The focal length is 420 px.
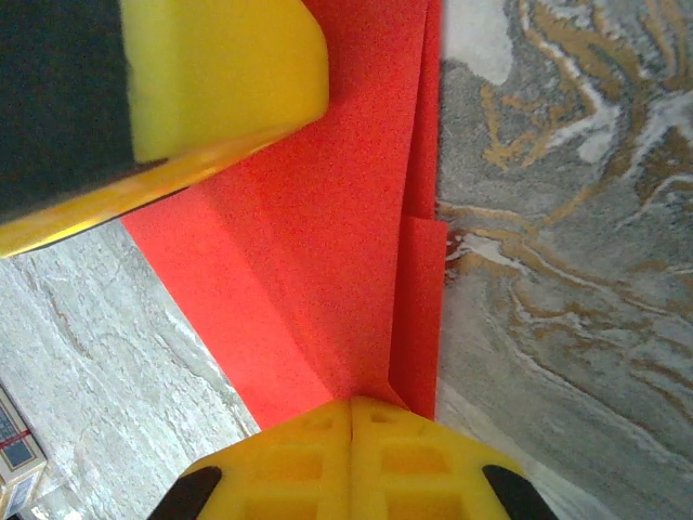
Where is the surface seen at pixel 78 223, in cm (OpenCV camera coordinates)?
(-4.6, -0.6, 7.2)

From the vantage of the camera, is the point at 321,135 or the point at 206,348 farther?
the point at 206,348

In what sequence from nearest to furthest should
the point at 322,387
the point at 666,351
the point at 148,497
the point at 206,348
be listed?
the point at 666,351, the point at 322,387, the point at 206,348, the point at 148,497

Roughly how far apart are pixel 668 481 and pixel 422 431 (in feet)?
0.125

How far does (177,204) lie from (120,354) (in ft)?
0.229

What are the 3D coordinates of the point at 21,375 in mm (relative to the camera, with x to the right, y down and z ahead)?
(-156, 55, 200)

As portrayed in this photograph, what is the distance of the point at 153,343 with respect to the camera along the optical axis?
5.22 inches

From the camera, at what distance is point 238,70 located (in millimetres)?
53

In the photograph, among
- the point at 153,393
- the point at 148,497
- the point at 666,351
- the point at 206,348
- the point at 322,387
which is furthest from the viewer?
the point at 148,497

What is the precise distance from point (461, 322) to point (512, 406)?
1.8 cm

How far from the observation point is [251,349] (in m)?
0.106

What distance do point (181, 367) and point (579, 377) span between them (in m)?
0.107

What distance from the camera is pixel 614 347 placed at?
0.213 ft

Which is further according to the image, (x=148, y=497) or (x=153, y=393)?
(x=148, y=497)

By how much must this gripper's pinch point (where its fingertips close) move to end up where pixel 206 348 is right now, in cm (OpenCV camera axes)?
(-4.1, -1.1, 2.6)

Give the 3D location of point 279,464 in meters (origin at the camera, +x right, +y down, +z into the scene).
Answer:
(-0.011, 0.034, 0.071)

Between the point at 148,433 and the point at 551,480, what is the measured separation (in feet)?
0.430

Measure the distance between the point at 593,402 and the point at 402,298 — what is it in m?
0.036

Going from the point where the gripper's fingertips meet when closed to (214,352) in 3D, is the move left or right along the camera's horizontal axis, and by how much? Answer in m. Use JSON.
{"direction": "left", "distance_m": 0.037}

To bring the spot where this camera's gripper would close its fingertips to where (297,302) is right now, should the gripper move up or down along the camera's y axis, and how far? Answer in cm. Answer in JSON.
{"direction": "up", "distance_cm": 2.6}

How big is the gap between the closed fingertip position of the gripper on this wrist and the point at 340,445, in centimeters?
2.4

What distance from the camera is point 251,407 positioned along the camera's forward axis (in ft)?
0.366

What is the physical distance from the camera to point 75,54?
0.041 metres

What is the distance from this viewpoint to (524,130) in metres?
0.064

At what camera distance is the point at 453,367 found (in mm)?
80

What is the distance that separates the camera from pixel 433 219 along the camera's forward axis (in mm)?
74
